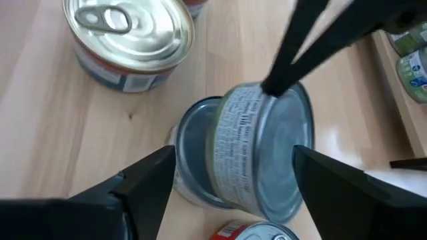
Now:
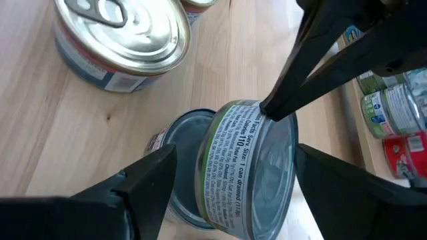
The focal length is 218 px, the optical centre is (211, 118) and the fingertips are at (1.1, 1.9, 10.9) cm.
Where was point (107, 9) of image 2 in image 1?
[113, 18]
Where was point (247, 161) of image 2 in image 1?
[250, 138]
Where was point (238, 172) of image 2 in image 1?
[242, 149]
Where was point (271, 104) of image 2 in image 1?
[268, 80]
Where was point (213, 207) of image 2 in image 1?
[224, 184]
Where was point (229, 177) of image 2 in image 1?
[234, 155]
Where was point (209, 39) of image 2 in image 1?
[218, 26]
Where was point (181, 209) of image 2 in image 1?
[202, 191]
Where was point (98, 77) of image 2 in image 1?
[115, 81]
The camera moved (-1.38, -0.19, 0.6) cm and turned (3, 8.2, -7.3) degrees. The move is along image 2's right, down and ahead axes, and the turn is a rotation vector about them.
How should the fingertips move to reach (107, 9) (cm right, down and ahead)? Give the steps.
In image 1: (113, 18)
Lens distortion: small
Corrected for the turn = (113, 18) rotated by (-3, -8.2, 7.3) degrees = (90, 11)
Shift in x = 90 - 107 = -17 px
Pixels from centre = 90 - 211 = -121 px
Depth = (focal length * move right - pixels from centre * move ahead) / shift = (218 * (-1.38) - (-121) * 0.6) / (-17) = (-300.84 - (-72.6)) / (-17) = -228.24 / (-17) = 13.4 cm
Right of the camera = (x - centre x) * depth / focal length = (107 - 211) * 13.4 / 218 = -6.4 cm
Down from the camera = (y - centre y) * depth / focal length = (9 - 118) * 13.4 / 218 = -6.7 cm
Offset = (right, down, depth) - fingertips = (-6.4, -6.7, 13.4) - (1.1, 1.9, 10.9) = (-7.5, -8.6, 2.5) cm
Would the fingertips close on that exact spot? no
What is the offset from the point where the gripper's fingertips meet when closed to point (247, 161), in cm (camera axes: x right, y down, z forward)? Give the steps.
In image 1: (250, 138)
Lens distortion: small
Corrected for the turn = (250, 138) rotated by (-3, -8.2, 7.3) degrees = (215, 152)
Shift in x = 215 - 247 = -32 px
Pixels from centre = 215 - 211 = 4 px
Depth = (focal length * move right - pixels from centre * move ahead) / shift = (218 * (-1.38) - 4 * 0.6) / (-32) = (-300.84 - 2.4) / (-32) = -303.24 / (-32) = 9.5 cm
Right of the camera = (x - centre x) * depth / focal length = (247 - 211) * 9.5 / 218 = 1.6 cm
Down from the camera = (y - centre y) * depth / focal length = (161 - 118) * 9.5 / 218 = 1.9 cm
Offset = (right, down, depth) - fingertips = (1.6, 1.9, 9.5) - (1.1, 1.9, 10.9) = (0.5, 0.0, -1.4) cm
Would the fingertips close on that exact spot? yes
